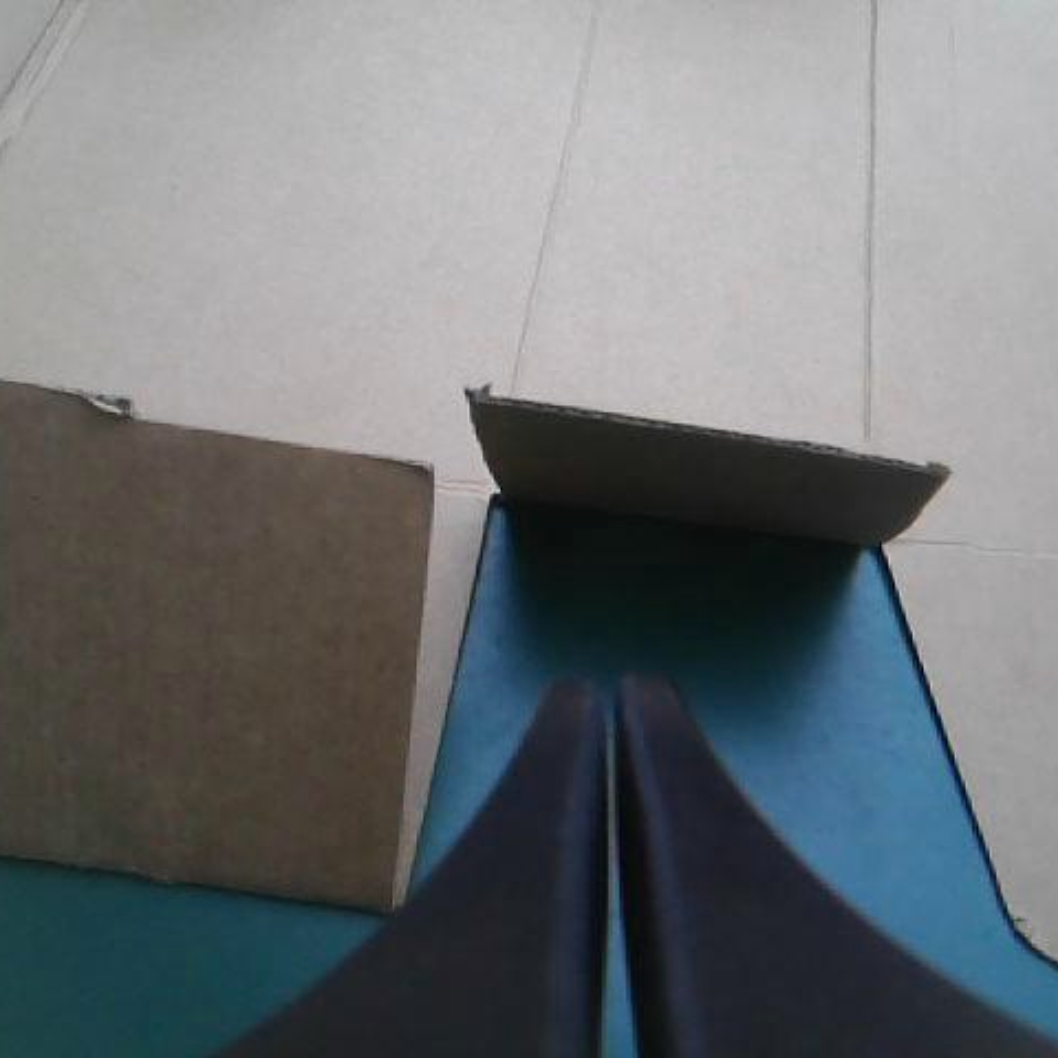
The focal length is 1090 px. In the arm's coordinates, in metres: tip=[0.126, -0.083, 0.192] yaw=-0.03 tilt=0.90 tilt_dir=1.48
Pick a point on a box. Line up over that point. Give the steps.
Box: pixel (785, 199)
Going straight down, the gripper lands at: (570, 938)
Gap right in the picture ~ 0.071 m
Gap up in the picture ~ 0.217 m
Picture right, in the arm's axes = (cos(yaw), sin(yaw)) = (cos(-0.03), sin(-0.03)) = (1.000, -0.030)
Picture up, in the arm's axes = (-sin(yaw), cos(yaw)) = (0.030, 1.000)
Move = gap right * picture right + gap up * picture up = 0.071 * (1.000, -0.030) + 0.217 * (0.030, 1.000) = (0.078, 0.215) m
New position = tip + move = (0.126, -0.083) + (0.078, 0.215) = (0.204, 0.132) m
Length of the move = sqrt(0.078**2 + 0.215**2) = 0.229 m
Lined up before moving (within 0.02 m)? 0.229 >= 0.02, so no
